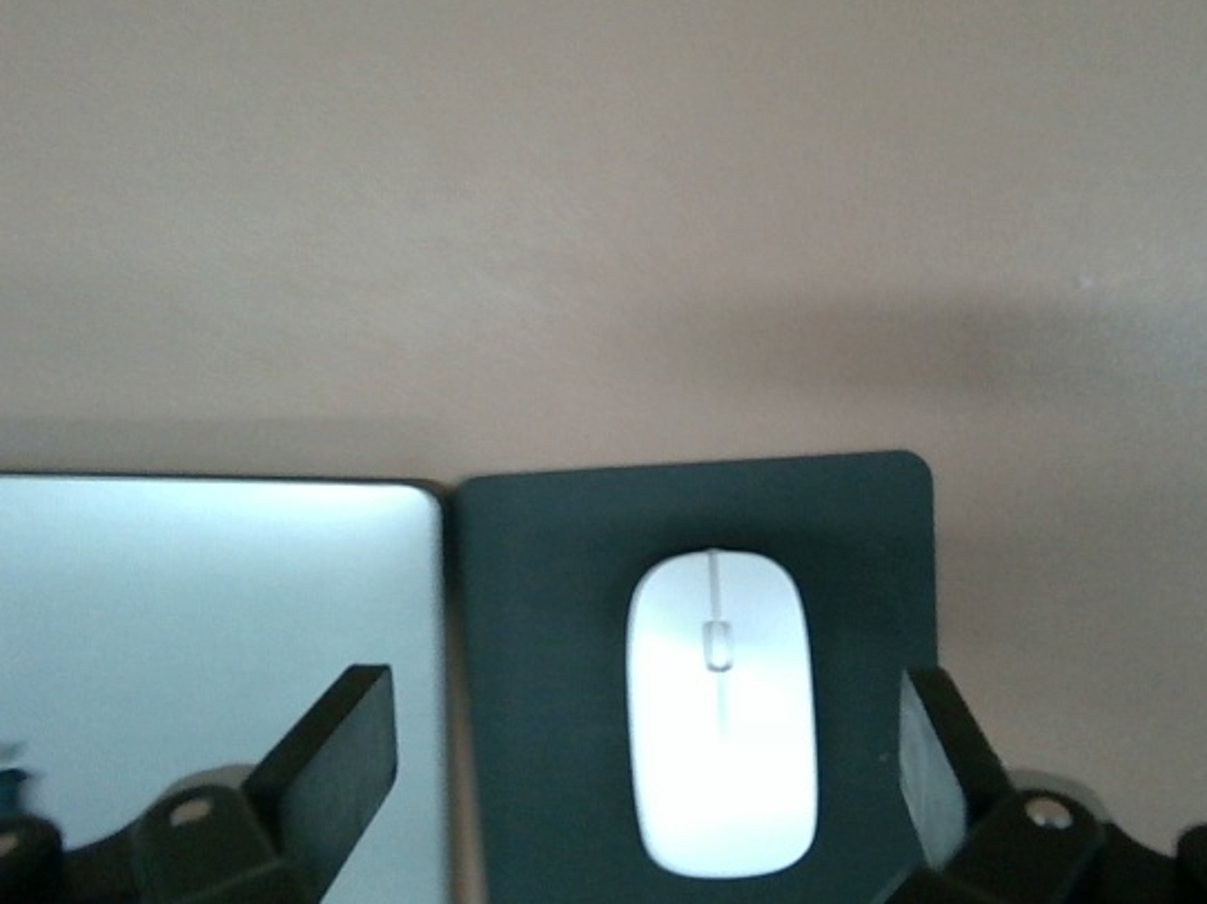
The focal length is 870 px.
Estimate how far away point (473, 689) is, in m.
0.292
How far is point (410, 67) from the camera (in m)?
0.278
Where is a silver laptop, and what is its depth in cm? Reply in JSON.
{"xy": [168, 617], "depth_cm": 28.1}
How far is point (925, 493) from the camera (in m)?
0.287
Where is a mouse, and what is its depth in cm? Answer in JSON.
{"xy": [718, 629], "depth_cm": 27.9}
